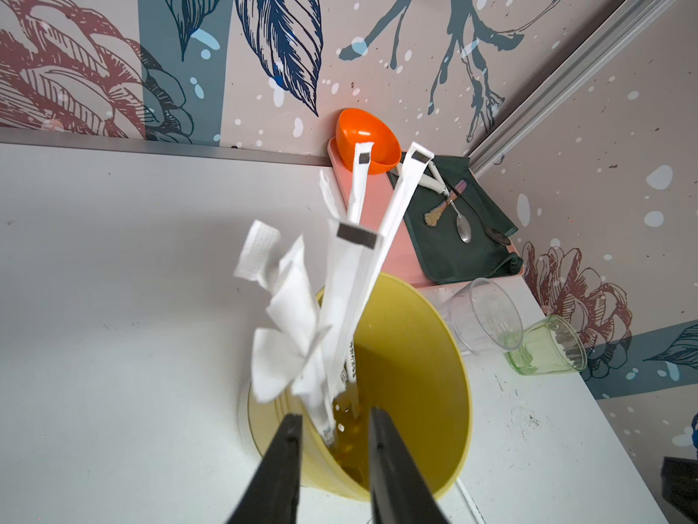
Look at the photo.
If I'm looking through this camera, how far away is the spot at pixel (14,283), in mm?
About 218 mm from the camera.
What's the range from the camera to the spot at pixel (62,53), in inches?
I'd say 10.4 in.
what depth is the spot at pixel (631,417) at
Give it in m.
Around 0.558 m.
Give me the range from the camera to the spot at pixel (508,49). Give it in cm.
About 51.2 cm.
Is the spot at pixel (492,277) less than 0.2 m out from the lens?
No
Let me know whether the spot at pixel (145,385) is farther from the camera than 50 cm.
No
